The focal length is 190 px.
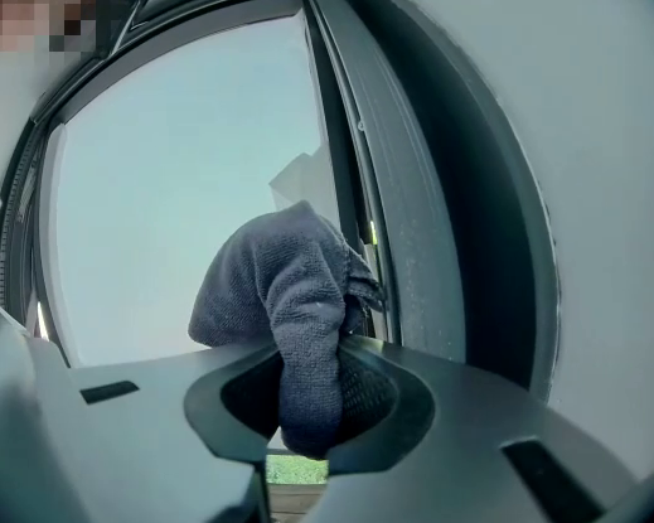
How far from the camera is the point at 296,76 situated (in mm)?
229

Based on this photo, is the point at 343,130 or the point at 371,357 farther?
the point at 343,130

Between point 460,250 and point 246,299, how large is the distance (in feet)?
0.369

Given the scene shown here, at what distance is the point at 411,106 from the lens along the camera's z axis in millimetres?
78

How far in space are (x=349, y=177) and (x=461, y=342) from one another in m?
0.174

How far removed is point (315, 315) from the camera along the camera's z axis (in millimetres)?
80

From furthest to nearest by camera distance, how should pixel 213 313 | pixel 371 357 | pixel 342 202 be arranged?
pixel 342 202, pixel 213 313, pixel 371 357

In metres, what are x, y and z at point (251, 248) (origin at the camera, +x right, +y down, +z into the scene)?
(-0.039, -0.006, 0.095)

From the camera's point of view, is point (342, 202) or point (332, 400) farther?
point (342, 202)

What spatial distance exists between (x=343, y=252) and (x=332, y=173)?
4.90 inches

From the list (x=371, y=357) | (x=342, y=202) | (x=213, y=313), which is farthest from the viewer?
(x=342, y=202)

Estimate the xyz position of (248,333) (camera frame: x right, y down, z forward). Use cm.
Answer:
(-4.7, 4.5, 10.9)

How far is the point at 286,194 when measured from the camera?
220mm

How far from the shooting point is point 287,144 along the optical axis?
244mm

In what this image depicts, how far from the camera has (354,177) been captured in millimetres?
189

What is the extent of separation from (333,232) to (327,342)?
51 mm

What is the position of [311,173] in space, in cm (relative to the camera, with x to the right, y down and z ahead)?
(-1.7, -9.9, 19.9)

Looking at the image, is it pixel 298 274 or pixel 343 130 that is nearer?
pixel 298 274

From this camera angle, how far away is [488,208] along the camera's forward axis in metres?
0.068

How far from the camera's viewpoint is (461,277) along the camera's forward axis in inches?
2.92

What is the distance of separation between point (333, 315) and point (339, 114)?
220mm

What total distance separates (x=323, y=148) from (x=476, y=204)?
0.174m

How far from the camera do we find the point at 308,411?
0.081m
